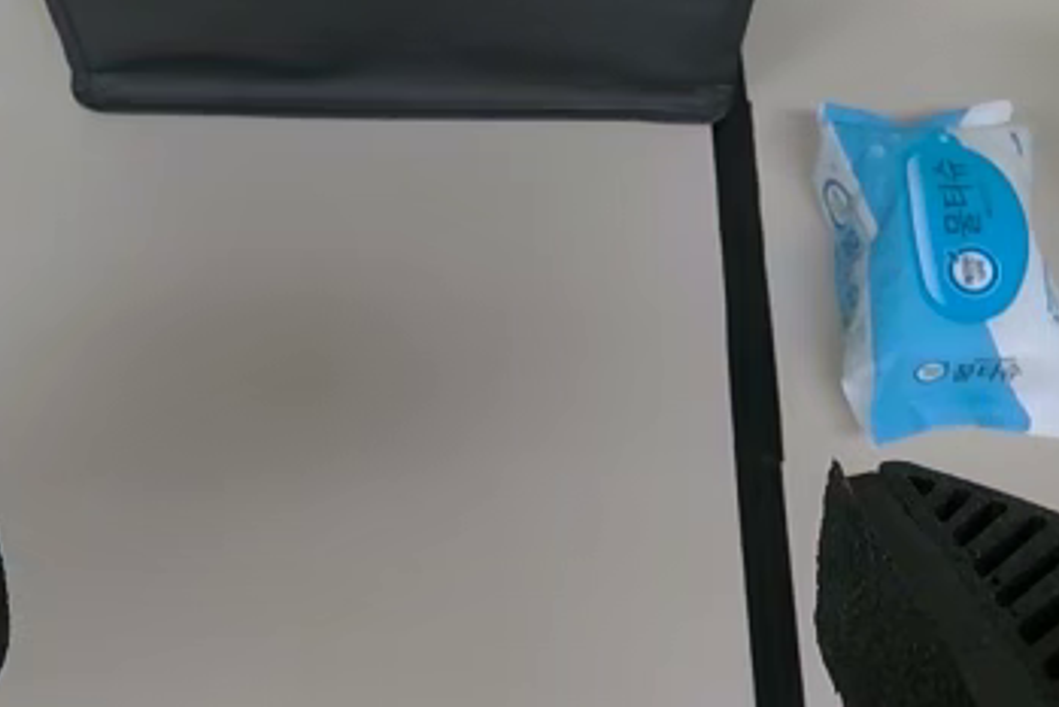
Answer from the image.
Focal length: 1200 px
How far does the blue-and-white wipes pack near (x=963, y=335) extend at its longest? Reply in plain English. 12.6 centimeters or so.
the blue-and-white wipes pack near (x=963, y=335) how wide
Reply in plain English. 7.4 centimeters, roughly.
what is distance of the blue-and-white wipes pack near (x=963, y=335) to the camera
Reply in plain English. 44.1 centimeters.
